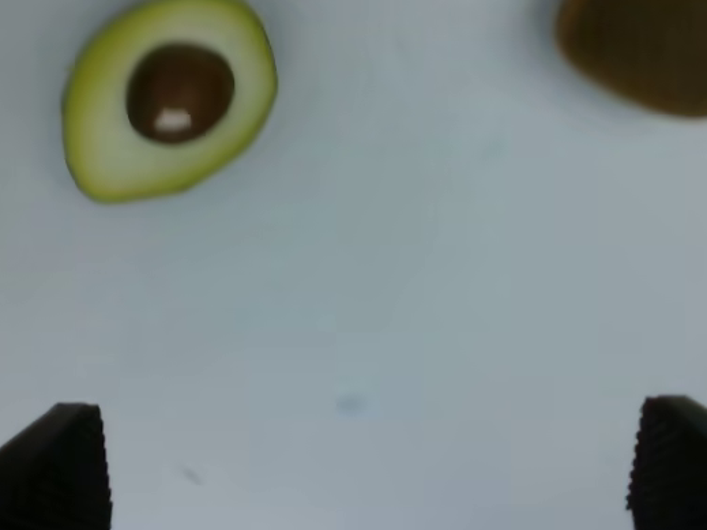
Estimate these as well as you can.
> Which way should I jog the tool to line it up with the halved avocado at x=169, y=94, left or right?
Left, that's it.
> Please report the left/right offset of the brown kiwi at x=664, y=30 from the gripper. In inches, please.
Maybe 4.4 inches right.
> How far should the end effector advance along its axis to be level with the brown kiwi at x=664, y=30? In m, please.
Something like 0.199 metres.
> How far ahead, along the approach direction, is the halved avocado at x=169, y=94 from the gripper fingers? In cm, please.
The halved avocado at x=169, y=94 is 16.8 centimetres ahead.
